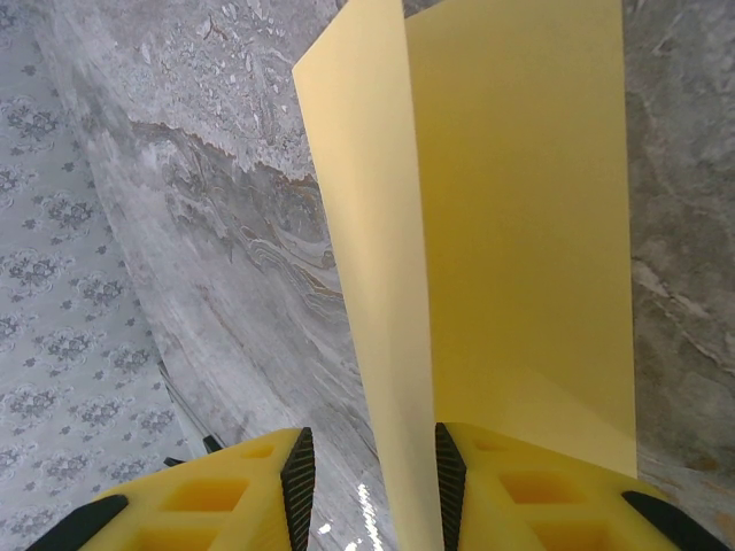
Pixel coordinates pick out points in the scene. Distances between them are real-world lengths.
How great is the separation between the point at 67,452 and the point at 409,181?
29.60 inches

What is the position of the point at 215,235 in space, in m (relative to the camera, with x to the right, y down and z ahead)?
(-0.086, -0.023, 0.251)

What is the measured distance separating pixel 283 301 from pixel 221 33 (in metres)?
0.112

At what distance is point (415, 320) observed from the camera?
0.133 m

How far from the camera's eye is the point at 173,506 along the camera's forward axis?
63 mm

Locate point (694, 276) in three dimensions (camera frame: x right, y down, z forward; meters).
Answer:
(0.053, 0.000, 0.072)

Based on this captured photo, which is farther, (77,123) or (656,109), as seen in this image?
(77,123)

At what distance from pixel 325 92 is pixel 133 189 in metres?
0.309

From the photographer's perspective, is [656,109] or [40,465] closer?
[656,109]

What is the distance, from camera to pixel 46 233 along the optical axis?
22.67 inches

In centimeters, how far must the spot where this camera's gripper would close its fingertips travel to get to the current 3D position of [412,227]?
5.6

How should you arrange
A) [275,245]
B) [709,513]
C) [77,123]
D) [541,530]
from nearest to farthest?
1. [541,530]
2. [709,513]
3. [275,245]
4. [77,123]

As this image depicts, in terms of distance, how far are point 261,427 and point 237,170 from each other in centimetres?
21.0

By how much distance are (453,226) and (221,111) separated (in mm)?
127

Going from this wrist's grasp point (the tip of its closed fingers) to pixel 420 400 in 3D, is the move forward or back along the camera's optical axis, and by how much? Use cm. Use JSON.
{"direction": "forward", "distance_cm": 5.3}

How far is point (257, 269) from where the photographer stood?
219mm

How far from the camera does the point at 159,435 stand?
0.728 meters

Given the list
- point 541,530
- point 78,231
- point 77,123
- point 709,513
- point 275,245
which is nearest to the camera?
point 541,530

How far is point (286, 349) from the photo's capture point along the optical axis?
0.230 metres

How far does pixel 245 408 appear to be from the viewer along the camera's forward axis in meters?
0.349

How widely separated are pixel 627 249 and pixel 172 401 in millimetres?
762

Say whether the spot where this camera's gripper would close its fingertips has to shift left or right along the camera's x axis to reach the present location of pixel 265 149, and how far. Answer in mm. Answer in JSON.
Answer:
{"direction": "left", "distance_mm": 40}

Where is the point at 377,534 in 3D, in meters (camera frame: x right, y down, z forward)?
(0.004, 0.131, 0.225)

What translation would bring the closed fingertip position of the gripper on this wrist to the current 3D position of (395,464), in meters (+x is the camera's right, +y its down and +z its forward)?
(0.010, 0.040, 0.086)

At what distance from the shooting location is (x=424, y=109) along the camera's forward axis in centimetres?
10.2

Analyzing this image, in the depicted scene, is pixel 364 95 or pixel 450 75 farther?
pixel 364 95

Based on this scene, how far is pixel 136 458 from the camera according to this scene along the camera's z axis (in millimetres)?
713
